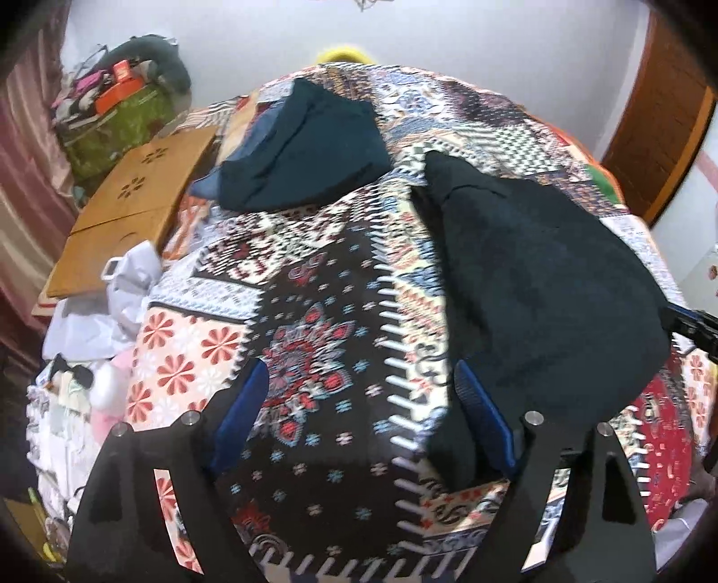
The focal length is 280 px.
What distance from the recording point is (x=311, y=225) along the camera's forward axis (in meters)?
0.303

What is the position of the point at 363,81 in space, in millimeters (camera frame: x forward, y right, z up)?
(573, 7, 544)

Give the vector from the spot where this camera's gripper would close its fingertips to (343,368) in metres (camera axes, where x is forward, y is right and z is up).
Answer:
(0.014, -0.009, -0.008)

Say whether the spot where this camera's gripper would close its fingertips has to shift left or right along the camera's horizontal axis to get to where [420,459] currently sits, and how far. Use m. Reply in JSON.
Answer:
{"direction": "right", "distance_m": 0.026}

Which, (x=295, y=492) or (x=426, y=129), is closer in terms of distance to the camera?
(x=295, y=492)

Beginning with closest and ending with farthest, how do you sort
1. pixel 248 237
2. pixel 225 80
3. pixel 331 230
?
pixel 331 230 < pixel 248 237 < pixel 225 80

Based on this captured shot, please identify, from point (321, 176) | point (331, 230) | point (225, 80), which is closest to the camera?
point (331, 230)

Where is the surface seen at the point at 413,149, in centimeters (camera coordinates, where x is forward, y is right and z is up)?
(33.4, 7.0, 18.9)

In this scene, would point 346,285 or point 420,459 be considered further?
point 346,285

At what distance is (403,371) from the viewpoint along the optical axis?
0.130 m

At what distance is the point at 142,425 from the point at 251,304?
17.0 cm

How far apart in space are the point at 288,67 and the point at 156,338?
1515mm

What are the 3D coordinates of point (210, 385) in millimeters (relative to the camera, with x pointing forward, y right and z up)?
(204, -131, -84)

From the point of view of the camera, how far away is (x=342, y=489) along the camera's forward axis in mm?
97

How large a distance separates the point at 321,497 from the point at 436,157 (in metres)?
0.251

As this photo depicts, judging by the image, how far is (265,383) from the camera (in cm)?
10.5

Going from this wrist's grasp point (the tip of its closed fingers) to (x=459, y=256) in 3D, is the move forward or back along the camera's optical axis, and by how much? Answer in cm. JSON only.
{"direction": "forward", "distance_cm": 2.4}

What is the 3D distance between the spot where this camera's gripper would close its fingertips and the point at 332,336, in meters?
0.042

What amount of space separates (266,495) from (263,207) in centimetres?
32.8

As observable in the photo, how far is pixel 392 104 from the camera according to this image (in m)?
0.565

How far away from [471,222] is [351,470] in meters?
0.151

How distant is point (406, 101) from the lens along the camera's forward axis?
1.875ft

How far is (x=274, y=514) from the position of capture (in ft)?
0.304

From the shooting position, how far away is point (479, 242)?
0.149m

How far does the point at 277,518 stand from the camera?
0.091 m

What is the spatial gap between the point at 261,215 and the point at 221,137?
18.19 inches
